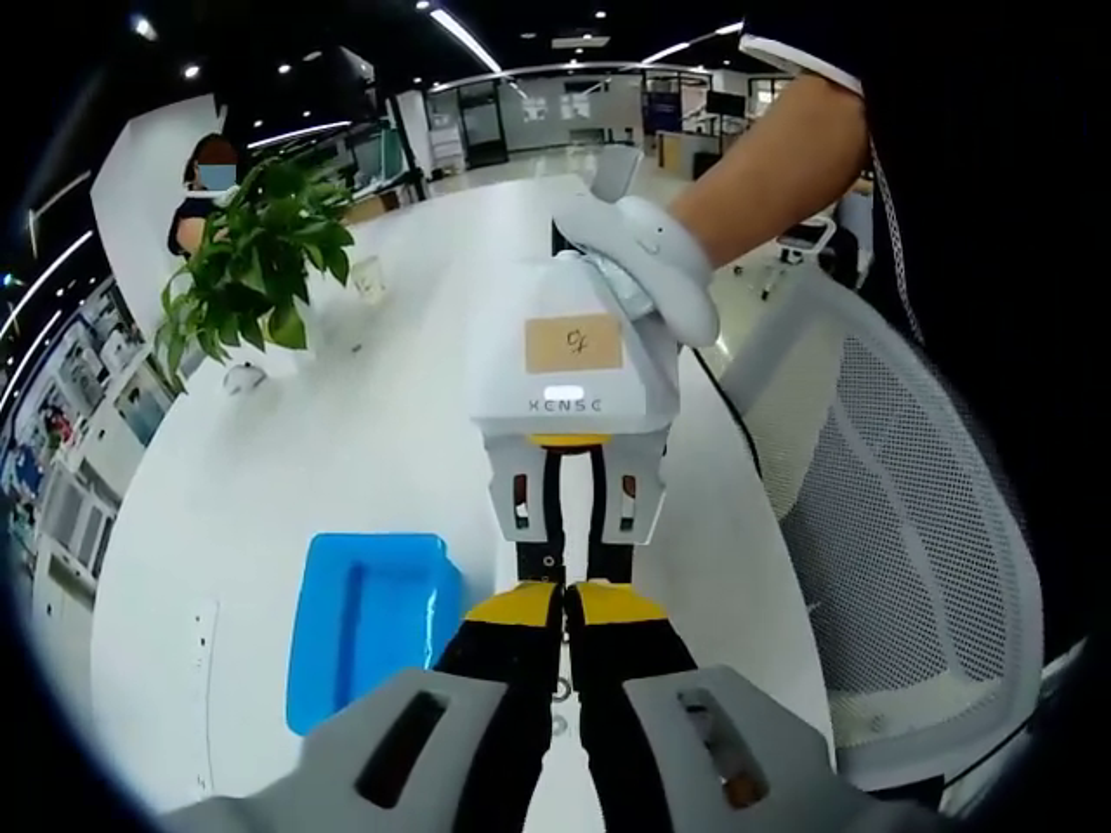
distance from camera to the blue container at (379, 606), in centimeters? 24.0 centimeters.
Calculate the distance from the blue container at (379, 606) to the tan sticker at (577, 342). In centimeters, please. 27.0 centimeters.
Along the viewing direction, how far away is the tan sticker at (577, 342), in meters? 0.094 meters.
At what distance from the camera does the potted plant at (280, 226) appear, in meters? 0.325 meters.
